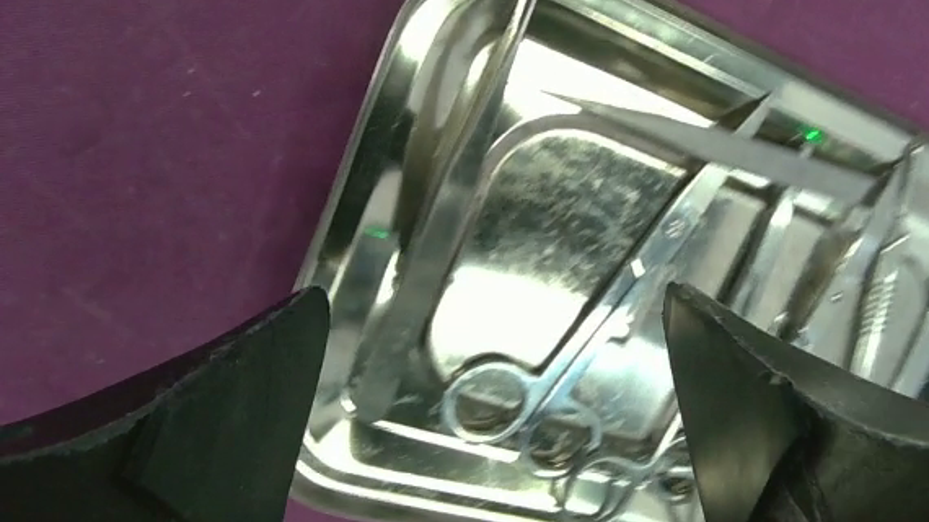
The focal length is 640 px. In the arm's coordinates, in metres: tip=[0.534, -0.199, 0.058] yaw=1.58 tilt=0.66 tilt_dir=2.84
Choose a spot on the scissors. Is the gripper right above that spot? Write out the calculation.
Scissors: at (838, 309)
Where the gripper would land: (474, 253)
Offset right in the image: about 0.122 m
Offset up in the image: about -0.027 m
Image right, in the arm's axes = (cos(yaw), sin(yaw)) = (cos(1.58), sin(1.58)) = (-0.009, 1.000)
Image up, in the arm's axes = (-sin(yaw), cos(yaw)) = (-1.000, -0.009)
Move = offset right * image right + offset up * image up = 0.122 * (-0.009, 1.000) + (-0.027) * (-1.000, -0.009) = (0.026, 0.122) m
Target = tip + move = (0.534, -0.199) + (0.026, 0.122) = (0.560, -0.077) m
Distance to move = sqrt(0.026^2 + 0.122^2) = 0.125 m
Lined up (within 0.02 m)? 0.125 >= 0.02, so no
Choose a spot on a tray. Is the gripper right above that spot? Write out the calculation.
Tray: at (571, 145)
Where the gripper would land: (474, 253)
Offset right in the image: about 0.027 m
Offset up in the image: about 0.031 m
Image right, in the arm's axes = (cos(yaw), sin(yaw)) = (cos(1.58), sin(1.58)) = (-0.009, 1.000)
Image up, in the arm's axes = (-sin(yaw), cos(yaw)) = (-1.000, -0.009)
Move = offset right * image right + offset up * image up = 0.027 * (-0.009, 1.000) + 0.031 * (-1.000, -0.009) = (-0.031, 0.027) m
Target = tip + move = (0.534, -0.199) + (-0.031, 0.027) = (0.503, -0.172) m
Distance to move = sqrt((-0.031)^2 + 0.027^2) = 0.041 m
Lined up (within 0.02 m)? 0.041 >= 0.02, so no
